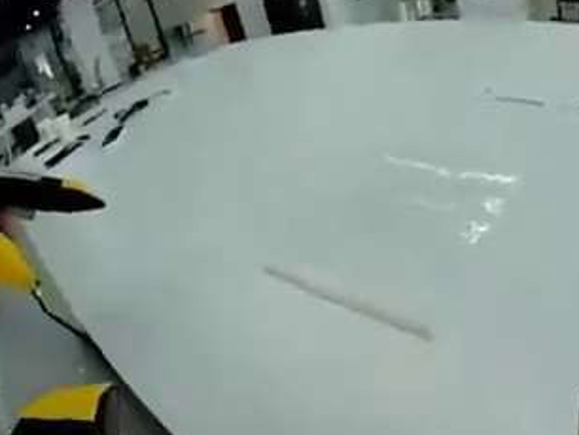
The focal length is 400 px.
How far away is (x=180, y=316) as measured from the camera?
0.350 meters

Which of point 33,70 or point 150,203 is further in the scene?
point 33,70

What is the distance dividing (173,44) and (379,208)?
6.468 m

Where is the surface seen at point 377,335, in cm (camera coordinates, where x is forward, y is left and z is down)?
(27.1, -6.1, 8.5)

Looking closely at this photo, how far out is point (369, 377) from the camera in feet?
0.802

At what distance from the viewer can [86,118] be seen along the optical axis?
55.49 inches

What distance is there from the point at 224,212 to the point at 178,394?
24.1cm

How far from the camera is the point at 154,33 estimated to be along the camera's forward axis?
5976 mm

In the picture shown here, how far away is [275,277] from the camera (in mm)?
355

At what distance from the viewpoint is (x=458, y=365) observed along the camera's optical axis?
0.227 metres

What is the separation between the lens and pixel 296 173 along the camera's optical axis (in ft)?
1.638

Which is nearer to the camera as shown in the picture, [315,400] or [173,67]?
[315,400]

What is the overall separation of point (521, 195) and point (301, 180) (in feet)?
0.829

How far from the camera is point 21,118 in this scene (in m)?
4.266

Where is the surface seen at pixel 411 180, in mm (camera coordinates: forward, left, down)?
(412, -130, -39)

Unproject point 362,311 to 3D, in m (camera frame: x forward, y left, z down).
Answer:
(0.294, -0.054, 0.071)

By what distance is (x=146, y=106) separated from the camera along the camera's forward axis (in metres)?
1.137

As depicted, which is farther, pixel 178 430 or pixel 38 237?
pixel 38 237

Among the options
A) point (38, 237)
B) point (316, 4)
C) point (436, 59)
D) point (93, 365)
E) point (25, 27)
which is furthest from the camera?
point (25, 27)

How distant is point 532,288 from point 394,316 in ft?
0.349

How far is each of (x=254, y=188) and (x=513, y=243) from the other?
12.29 inches

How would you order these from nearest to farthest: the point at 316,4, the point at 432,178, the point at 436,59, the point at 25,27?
the point at 432,178 → the point at 436,59 → the point at 316,4 → the point at 25,27

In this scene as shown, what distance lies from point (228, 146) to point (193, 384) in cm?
43.8
